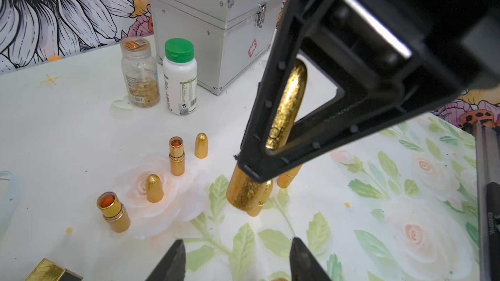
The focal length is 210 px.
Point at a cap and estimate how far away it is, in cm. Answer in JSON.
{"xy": [177, 46], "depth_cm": 29.1}
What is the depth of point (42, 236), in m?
0.219
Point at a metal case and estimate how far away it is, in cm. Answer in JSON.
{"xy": [218, 11], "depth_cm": 30.9}
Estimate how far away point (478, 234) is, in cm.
31.5
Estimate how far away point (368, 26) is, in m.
0.065
